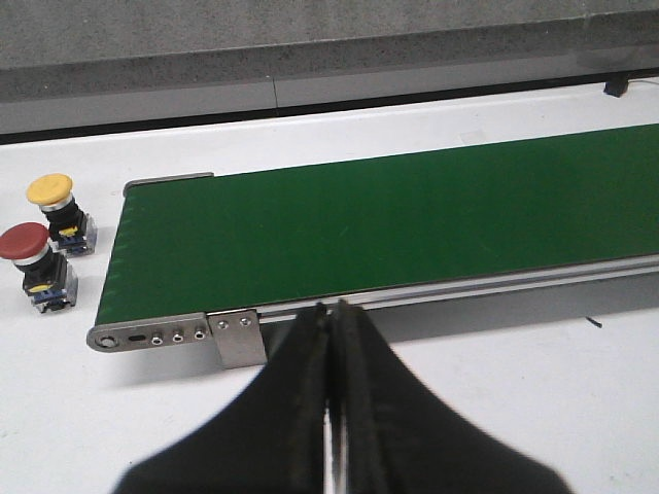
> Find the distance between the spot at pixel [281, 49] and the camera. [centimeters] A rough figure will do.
Around 58 cm.
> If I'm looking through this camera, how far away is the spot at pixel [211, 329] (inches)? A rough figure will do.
About 14 in.
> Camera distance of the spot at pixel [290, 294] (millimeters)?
354 mm, roughly.
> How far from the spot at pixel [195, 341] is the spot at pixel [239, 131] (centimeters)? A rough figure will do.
Around 33 cm, point to point.
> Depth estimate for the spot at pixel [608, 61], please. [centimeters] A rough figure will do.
Its depth is about 65 cm.
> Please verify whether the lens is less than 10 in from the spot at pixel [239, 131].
no
